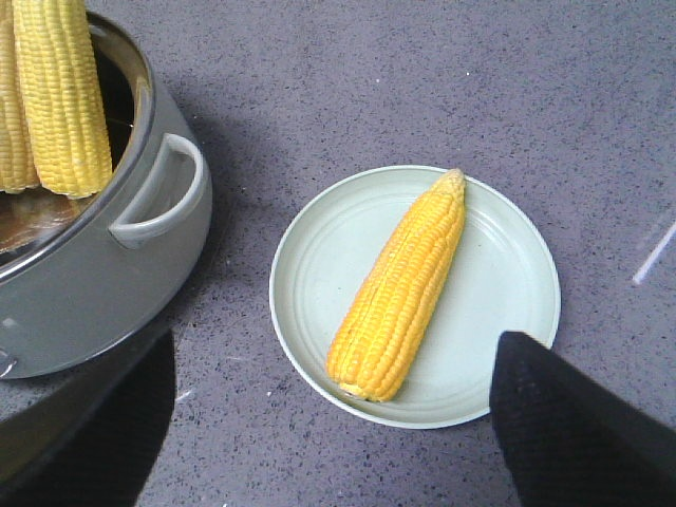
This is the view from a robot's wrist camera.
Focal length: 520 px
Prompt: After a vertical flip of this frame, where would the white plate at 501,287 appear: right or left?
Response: right

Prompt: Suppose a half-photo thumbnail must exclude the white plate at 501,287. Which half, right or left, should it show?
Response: left

